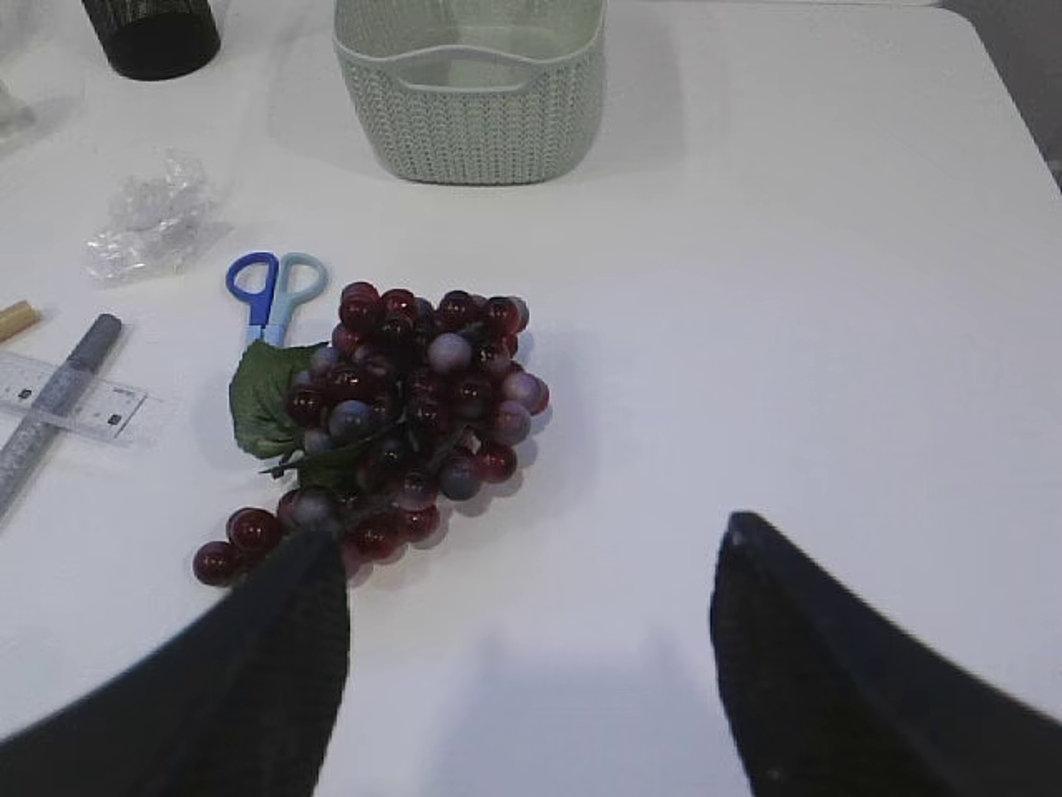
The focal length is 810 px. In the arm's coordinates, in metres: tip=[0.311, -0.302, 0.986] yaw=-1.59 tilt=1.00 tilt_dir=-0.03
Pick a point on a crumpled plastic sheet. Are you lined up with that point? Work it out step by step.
Crumpled plastic sheet: pixel (148, 215)
Going straight down, the gripper lands at: (508, 759)
Error right in the image ≈ -0.212 m
Error up in the image ≈ 0.300 m
Image right, in the arm's axes = (cos(yaw), sin(yaw)) = (cos(-1.59), sin(-1.59)) = (-0.019, -1.000)
Image up, in the arm's axes = (-sin(yaw), cos(yaw)) = (1.000, -0.019)
Move = error right × image right + error up × image up = -0.212 × (-0.019, -1.000) + 0.300 × (1.000, -0.019) = (0.304, 0.206) m
Goal = tip + move = (0.311, -0.302) + (0.304, 0.206) = (0.615, -0.096) m
Distance to move = √(0.304² + 0.206²) = 0.367 m
Lined up (within 0.02 m)? 0.367 ≥ 0.02, so no
